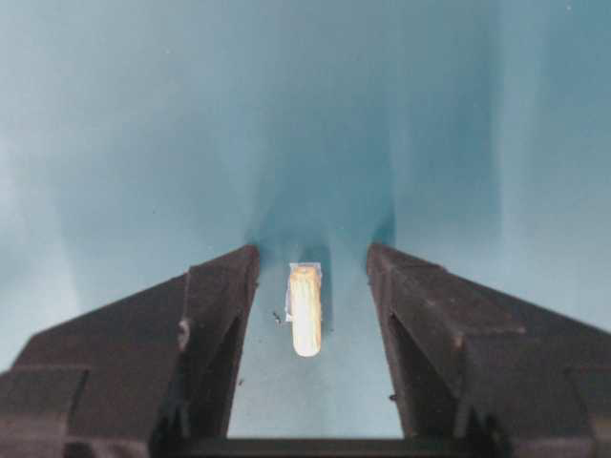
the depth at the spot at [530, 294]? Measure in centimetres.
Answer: 17
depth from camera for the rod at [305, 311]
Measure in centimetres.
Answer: 17
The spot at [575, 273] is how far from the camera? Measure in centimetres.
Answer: 17
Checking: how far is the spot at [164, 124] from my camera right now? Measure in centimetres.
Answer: 16
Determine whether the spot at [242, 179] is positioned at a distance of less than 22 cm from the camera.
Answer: yes
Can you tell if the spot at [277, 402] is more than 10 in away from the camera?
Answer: no
